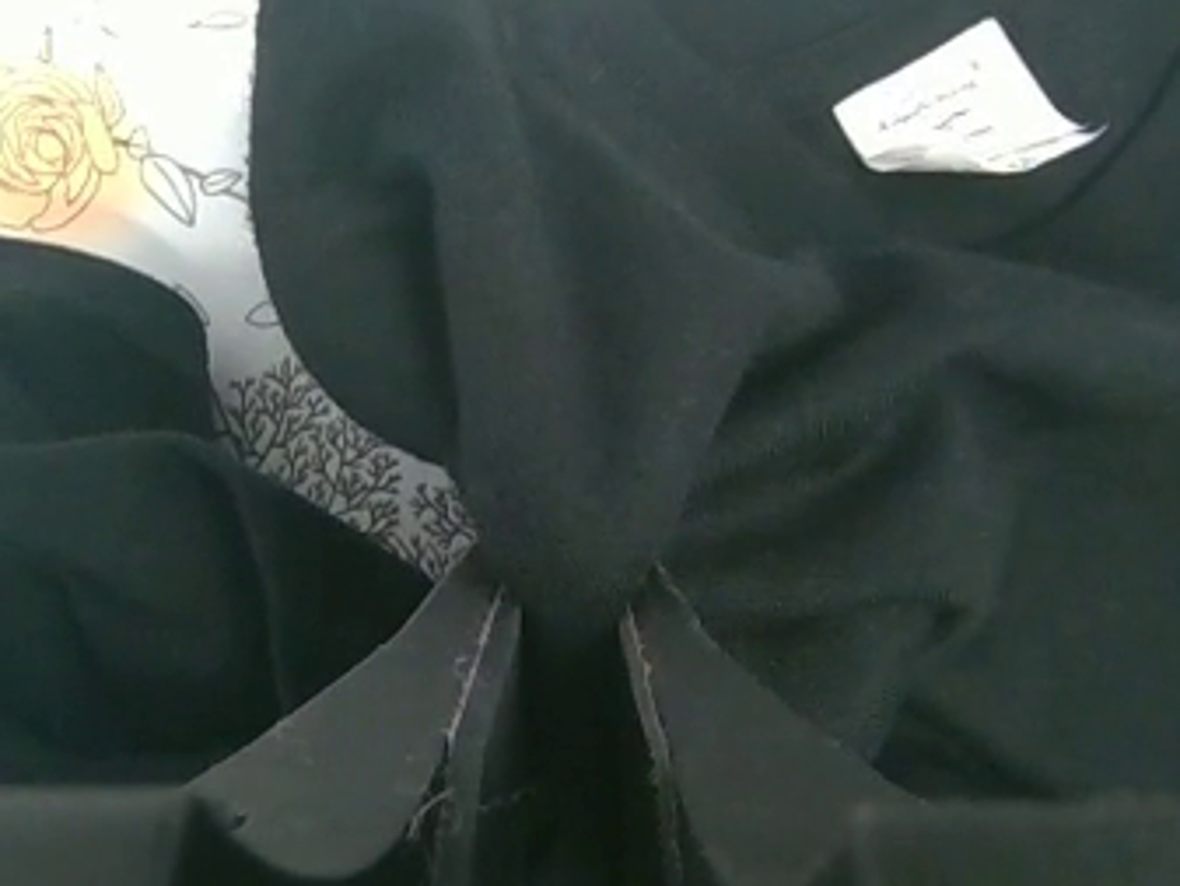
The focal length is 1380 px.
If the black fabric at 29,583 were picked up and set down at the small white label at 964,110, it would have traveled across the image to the right.
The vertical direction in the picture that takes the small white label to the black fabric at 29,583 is down.
